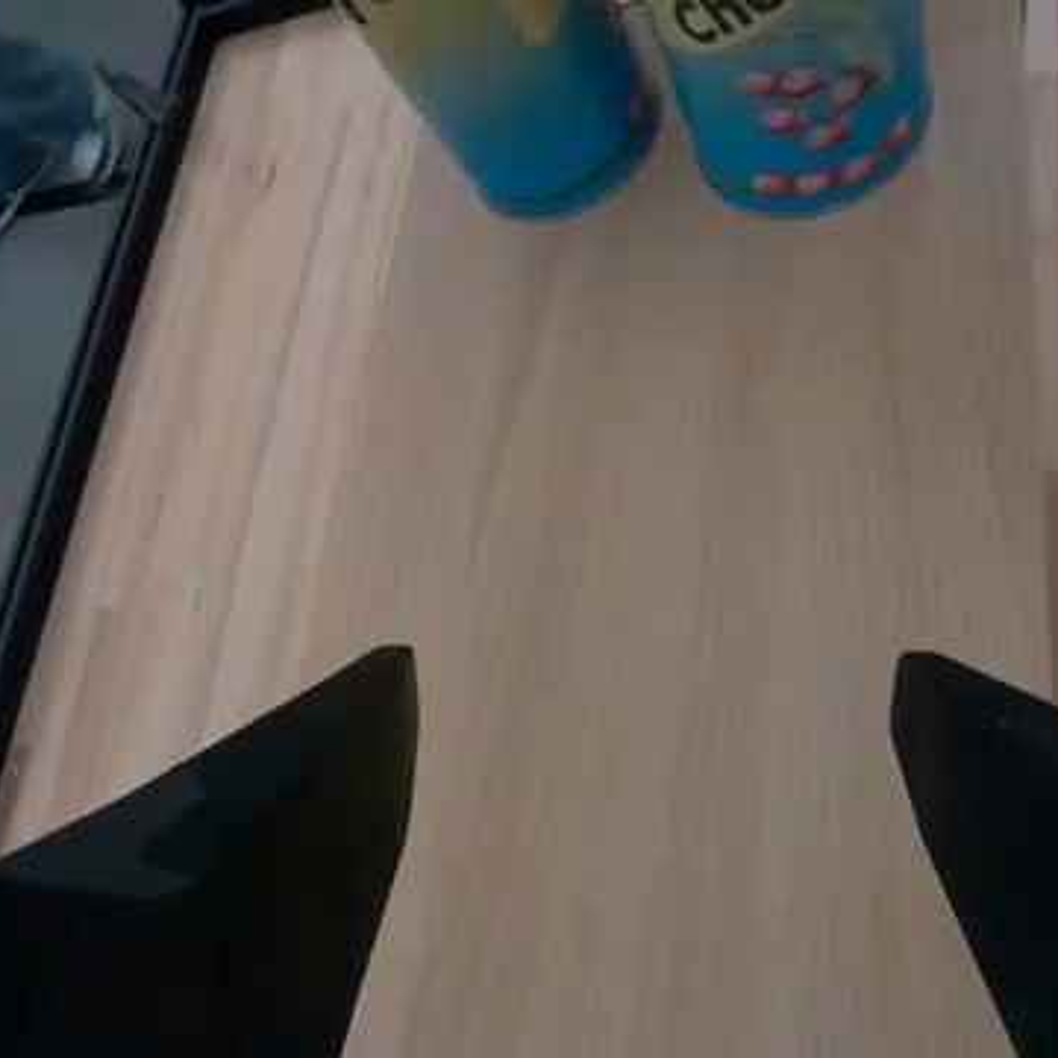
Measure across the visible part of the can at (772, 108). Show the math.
True span ≈ 6.8 cm
Edge pixels: (683, 108), (930, 108)
Span in pixels = 930 - 683 = 247 px
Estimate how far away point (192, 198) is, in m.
0.619
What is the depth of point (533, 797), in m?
0.241
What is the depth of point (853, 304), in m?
0.258
